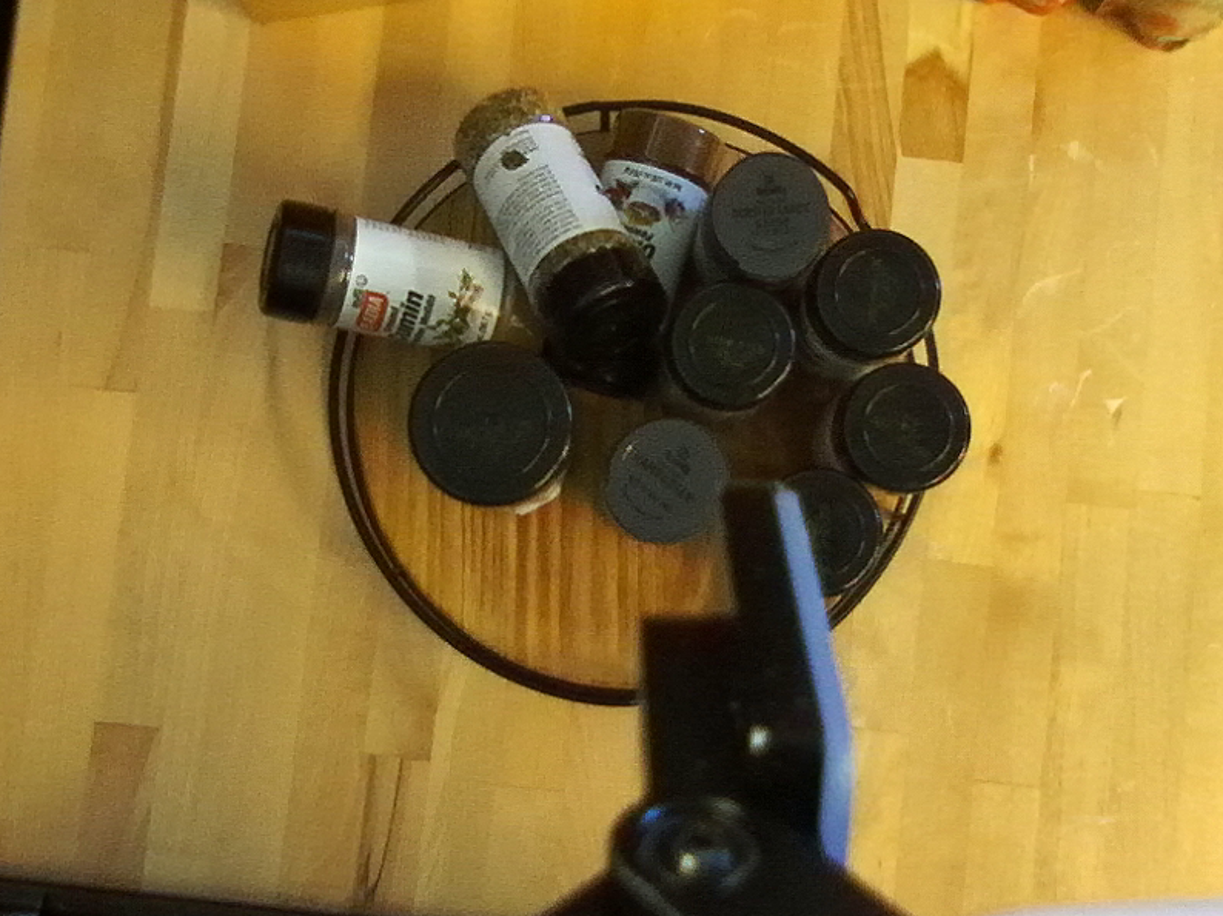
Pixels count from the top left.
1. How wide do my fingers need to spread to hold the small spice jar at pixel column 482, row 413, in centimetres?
5.4
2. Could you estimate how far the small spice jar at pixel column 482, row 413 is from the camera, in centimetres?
53.1
